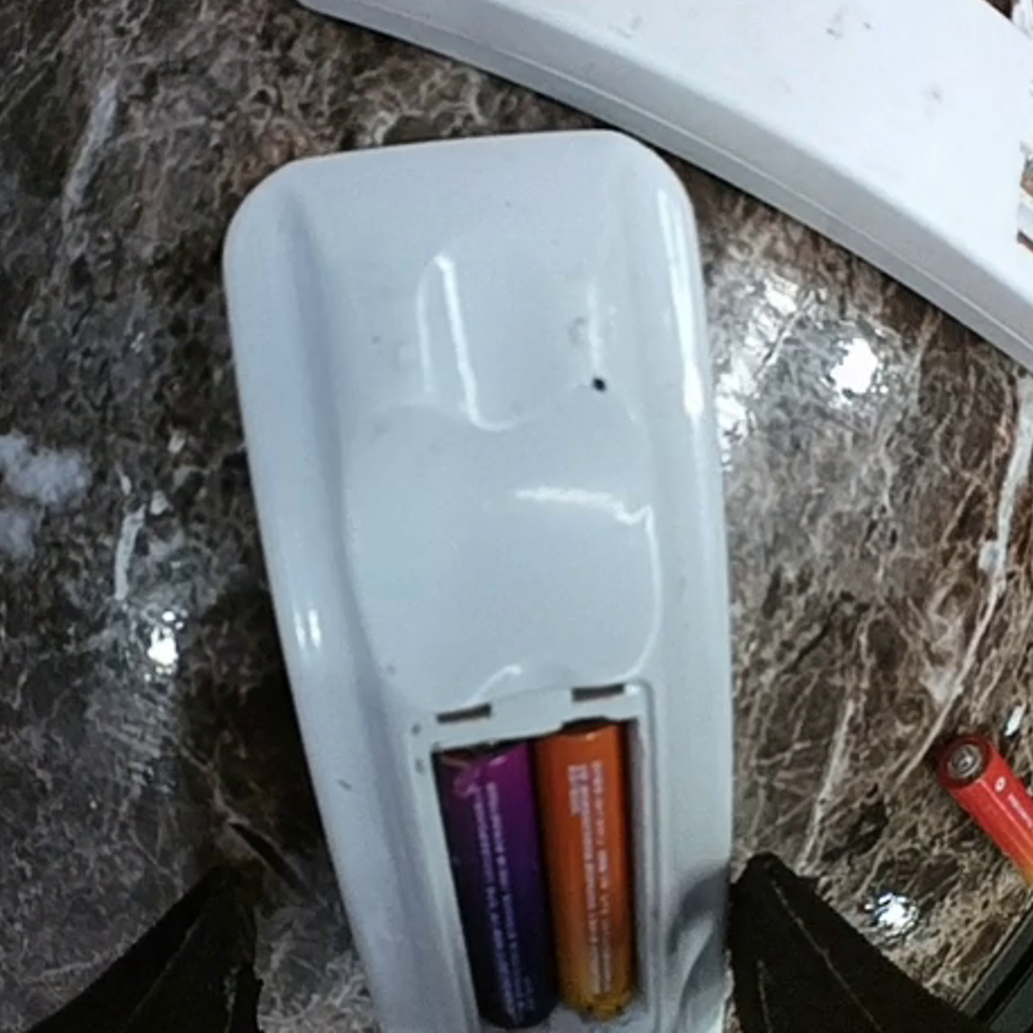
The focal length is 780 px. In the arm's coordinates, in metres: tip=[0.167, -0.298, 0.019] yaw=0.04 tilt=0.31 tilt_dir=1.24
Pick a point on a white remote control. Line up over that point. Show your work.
White remote control: at (477, 470)
Going straight down, the gripper lands at: (495, 905)
Gap right in the picture ≈ -0.003 m
Gap up in the picture ≈ 0.059 m
Picture right, in the arm's axes = (cos(yaw), sin(yaw)) = (cos(0.04), sin(0.04)) = (0.999, 0.040)
Picture up, in the arm's axes = (-sin(yaw), cos(yaw)) = (-0.040, 0.999)
Move = gap right × picture right + gap up × picture up = -0.003 × (0.999, 0.040) + 0.059 × (-0.040, 0.999) = (-0.005, 0.059) m
Goal = tip + move = (0.167, -0.298) + (-0.005, 0.059) = (0.162, -0.239) m
Distance to move = √((-0.005)² + 0.059²) = 0.059 m
Lined up before the move (within 0.02 m)? 0.059 ≥ 0.02, so no
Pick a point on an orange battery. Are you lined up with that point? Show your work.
Orange battery: at (592, 876)
Going straight down, the gripper lands at: (495, 905)
Gap right in the picture ≈ 0.009 m
Gap up in the picture ≈ 0.015 m
Picture right, in the arm's axes = (cos(yaw), sin(yaw)) = (cos(0.04), sin(0.04)) = (0.999, 0.040)
Picture up, in the arm's axes = (-sin(yaw), cos(yaw)) = (-0.040, 0.999)
Move = gap right × picture right + gap up × picture up = 0.009 × (0.999, 0.040) + 0.015 × (-0.040, 0.999) = (0.008, 0.015) m
Goal = tip + move = (0.167, -0.298) + (0.008, 0.015) = (0.175, -0.283) m
Distance to move = √(0.008² + 0.015²) = 0.017 m
Lined up (within 0.02 m)? 0.017 < 0.02, so yes
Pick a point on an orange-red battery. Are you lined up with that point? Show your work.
Orange-red battery: at (998, 804)
Going straight down, the gripper lands at: (495, 905)
Gap right in the picture ≈ 0.081 m
Gap up in the picture ≈ 0.002 m
Picture right, in the arm's axes = (cos(yaw), sin(yaw)) = (cos(0.04), sin(0.04)) = (0.999, 0.040)
Picture up, in the arm's axes = (-sin(yaw), cos(yaw)) = (-0.040, 0.999)
Move = gap right × picture right + gap up × picture up = 0.081 × (0.999, 0.040) + 0.002 × (-0.040, 0.999) = (0.081, 0.005) m
Goal = tip + move = (0.167, -0.298) + (0.081, 0.005) = (0.248, -0.293) m
Distance to move = √(0.081² + 0.005²) = 0.081 m
Lined up (within 0.02 m)? 0.081 ≥ 0.02, so no
